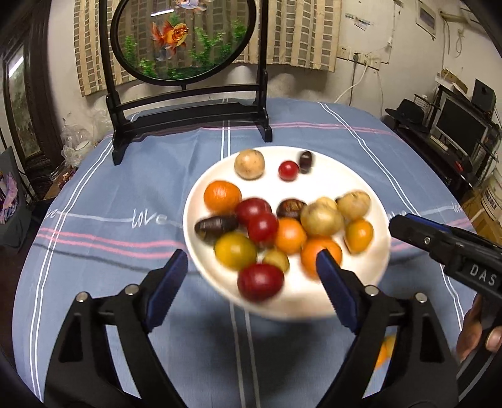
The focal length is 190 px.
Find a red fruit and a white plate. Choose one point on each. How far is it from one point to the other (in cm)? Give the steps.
Red fruit: pixel (262, 228), depth ≈ 17.5 cm
White plate: pixel (329, 176), depth ≈ 28.5 cm
Offset in the image plane ≈ 13.0 cm
Depth offset = 28.5 - 17.5 = 11.0 cm
Distance = √(offset in the image plane² + depth offset²) = √(13.0² + 11.0²) = 17.0 cm
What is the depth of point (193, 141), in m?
0.380
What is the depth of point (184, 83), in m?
0.333
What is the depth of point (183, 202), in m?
0.260
